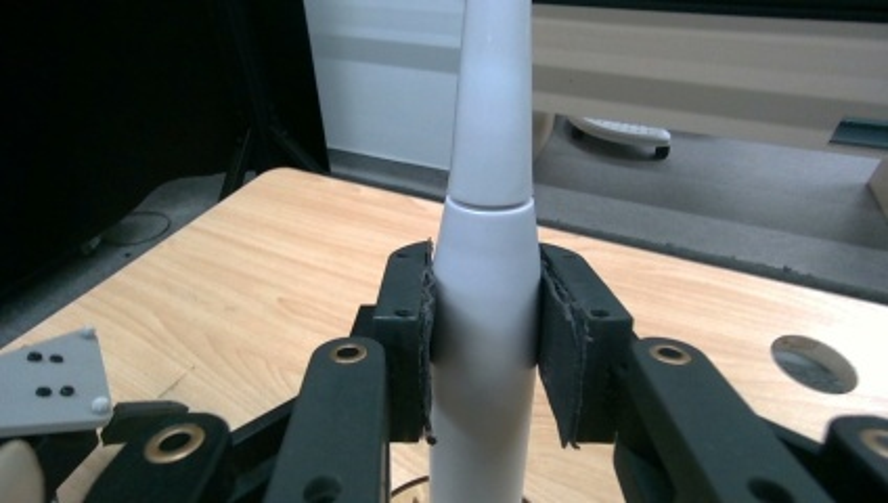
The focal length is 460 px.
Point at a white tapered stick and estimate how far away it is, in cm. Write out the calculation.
Position in the image: (489, 246)
Edge pixels: (436, 250), (537, 252)
Apparent span = sqrt((537 - 436)^2 + (252 - 250)^2) = 101 px
Real span ≈ 2.0 cm
Depth = focal length * real span / apparent span = 460 * 2.0 / 101 = 9.1 cm
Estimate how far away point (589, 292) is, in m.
0.082
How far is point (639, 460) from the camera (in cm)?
6.9
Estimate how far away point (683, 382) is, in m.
0.063
